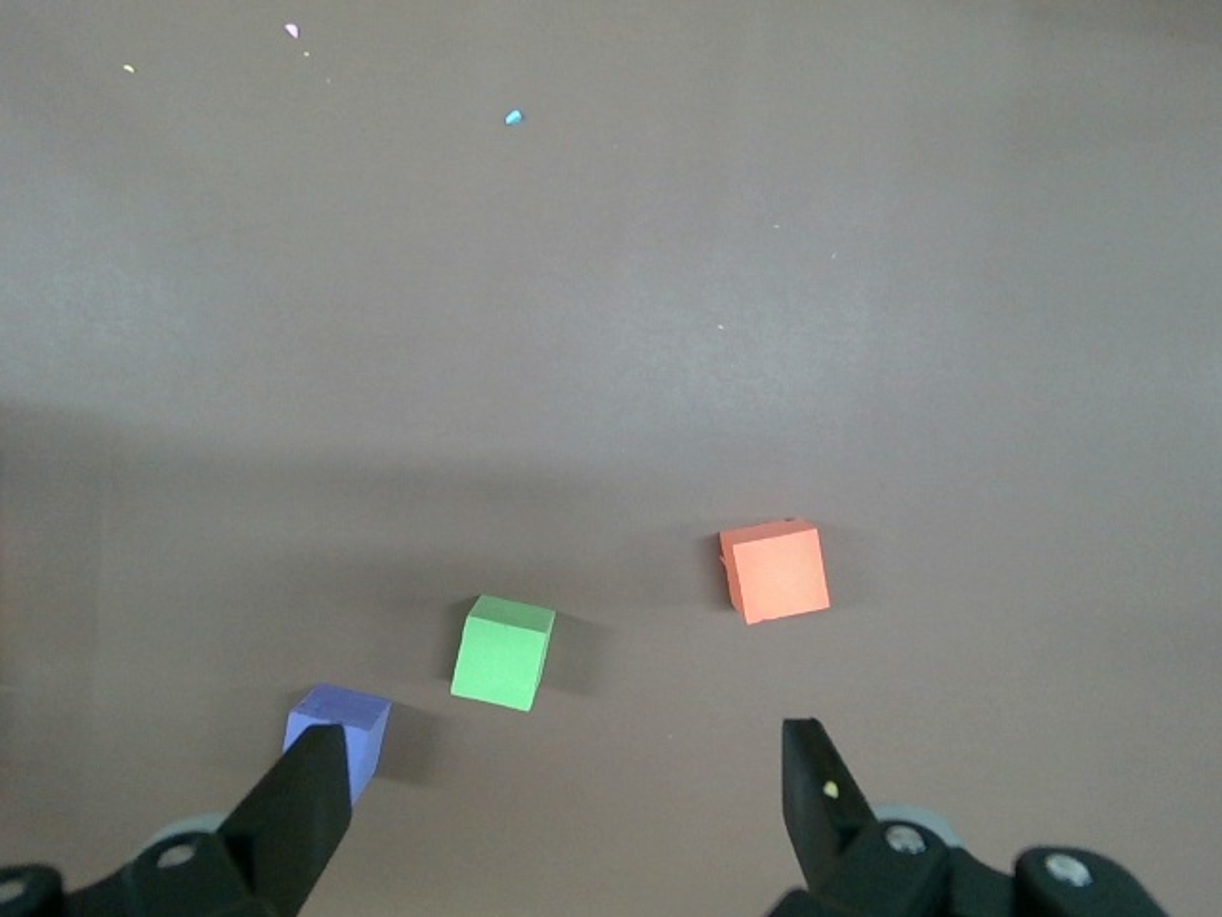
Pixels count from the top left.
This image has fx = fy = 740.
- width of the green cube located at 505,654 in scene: 6 cm
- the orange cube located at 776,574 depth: 52 cm
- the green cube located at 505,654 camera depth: 53 cm
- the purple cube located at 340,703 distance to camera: 56 cm
